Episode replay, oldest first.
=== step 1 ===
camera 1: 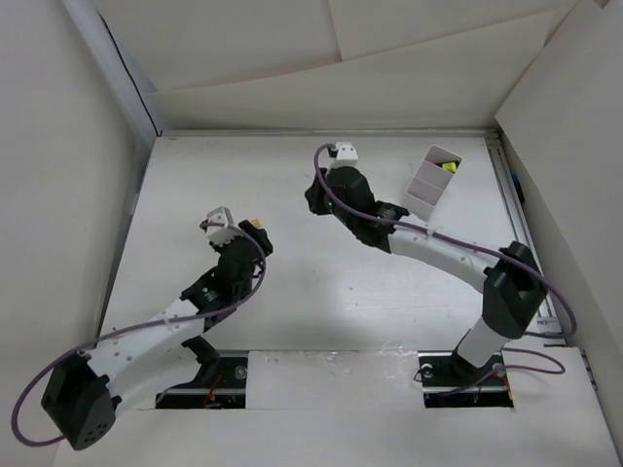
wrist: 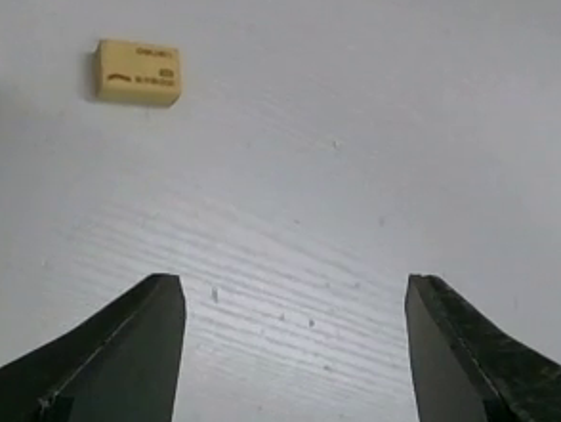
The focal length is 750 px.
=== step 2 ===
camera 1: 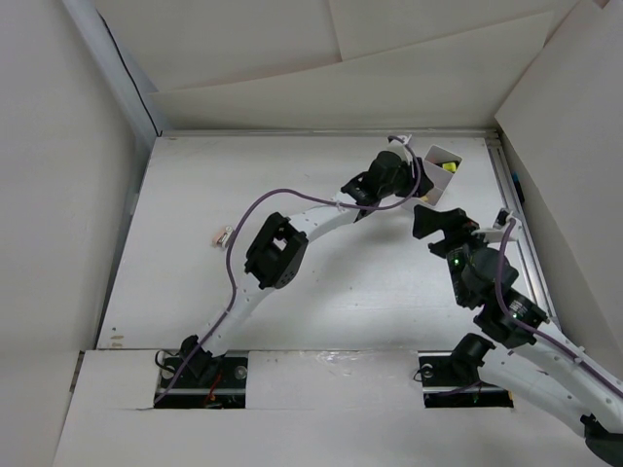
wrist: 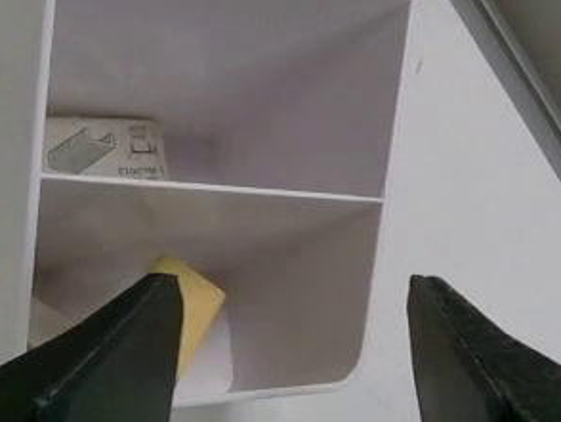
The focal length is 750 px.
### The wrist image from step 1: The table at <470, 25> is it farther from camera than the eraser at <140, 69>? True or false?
true

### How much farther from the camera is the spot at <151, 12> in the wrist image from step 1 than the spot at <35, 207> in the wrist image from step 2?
7.0 inches

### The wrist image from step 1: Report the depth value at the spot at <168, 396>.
5.4 inches

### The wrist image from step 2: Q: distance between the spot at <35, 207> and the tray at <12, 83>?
1.2 inches

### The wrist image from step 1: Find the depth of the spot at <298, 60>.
13.8 inches

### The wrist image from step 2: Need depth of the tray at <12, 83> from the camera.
6.4 inches

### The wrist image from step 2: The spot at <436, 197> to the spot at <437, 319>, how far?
9.4 inches

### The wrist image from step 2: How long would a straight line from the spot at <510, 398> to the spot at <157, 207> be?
4.4 inches

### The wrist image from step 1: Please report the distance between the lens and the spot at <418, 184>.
14.1 inches

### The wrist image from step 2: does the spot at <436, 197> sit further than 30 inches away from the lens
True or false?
false

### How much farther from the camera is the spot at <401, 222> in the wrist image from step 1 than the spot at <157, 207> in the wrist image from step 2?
6.7 inches

